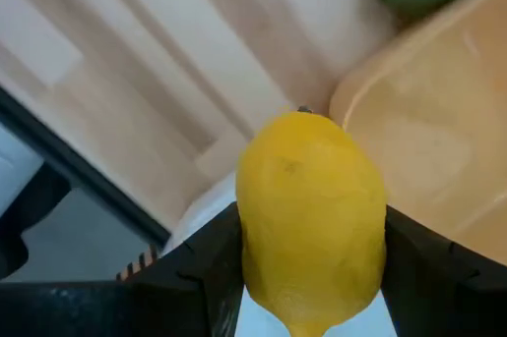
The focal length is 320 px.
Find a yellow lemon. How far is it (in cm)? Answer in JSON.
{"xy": [310, 214], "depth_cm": 8.4}
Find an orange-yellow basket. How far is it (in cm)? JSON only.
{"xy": [451, 151], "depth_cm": 26.5}
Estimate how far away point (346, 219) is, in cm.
8.4
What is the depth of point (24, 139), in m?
0.225
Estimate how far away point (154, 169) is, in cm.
24.5
